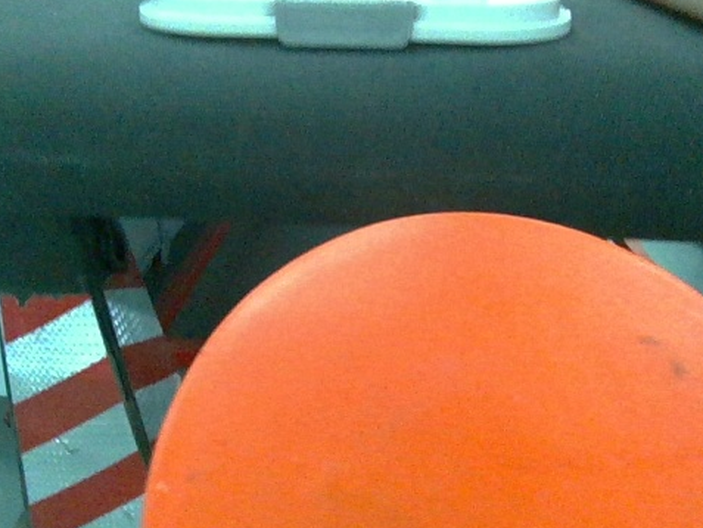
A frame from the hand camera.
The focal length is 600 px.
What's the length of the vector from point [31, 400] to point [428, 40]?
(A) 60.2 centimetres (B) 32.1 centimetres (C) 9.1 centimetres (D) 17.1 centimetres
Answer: A
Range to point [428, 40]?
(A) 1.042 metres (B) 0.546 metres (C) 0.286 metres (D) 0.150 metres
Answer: C
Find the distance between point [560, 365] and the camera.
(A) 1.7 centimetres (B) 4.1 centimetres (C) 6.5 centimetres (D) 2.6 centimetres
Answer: C
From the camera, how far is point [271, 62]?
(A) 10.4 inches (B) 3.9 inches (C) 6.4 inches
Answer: A
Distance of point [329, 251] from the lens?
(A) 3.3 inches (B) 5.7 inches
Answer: A
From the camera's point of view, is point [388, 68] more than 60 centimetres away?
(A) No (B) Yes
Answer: A
